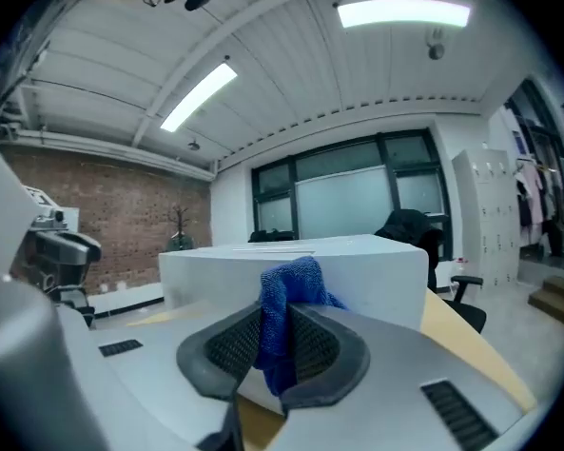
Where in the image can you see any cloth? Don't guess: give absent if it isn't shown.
x=292, y=280
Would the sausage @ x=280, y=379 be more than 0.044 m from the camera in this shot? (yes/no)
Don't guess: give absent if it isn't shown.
absent
